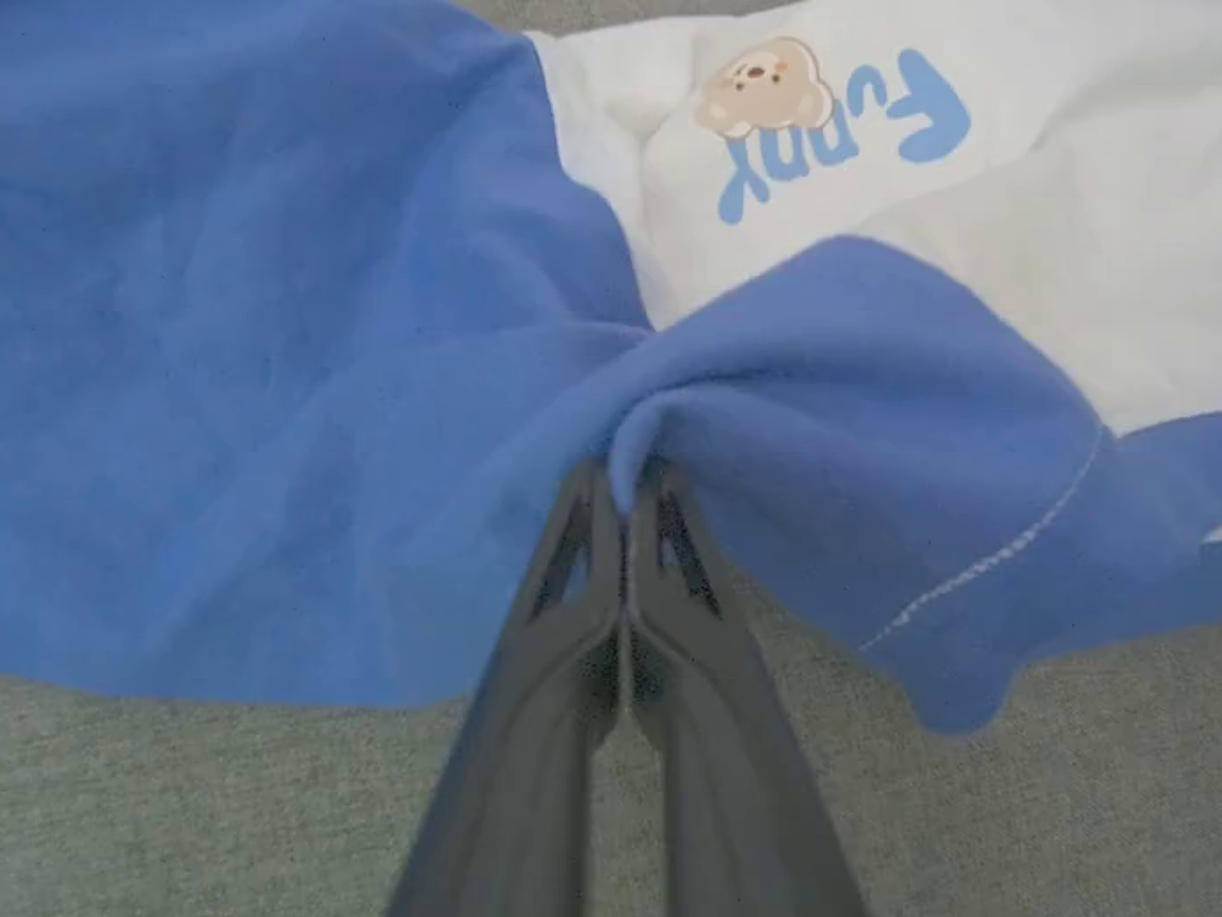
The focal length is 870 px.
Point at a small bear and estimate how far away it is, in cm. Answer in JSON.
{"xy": [763, 87], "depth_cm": 18.5}
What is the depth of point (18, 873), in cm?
13.0
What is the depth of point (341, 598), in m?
0.14
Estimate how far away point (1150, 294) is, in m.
0.18
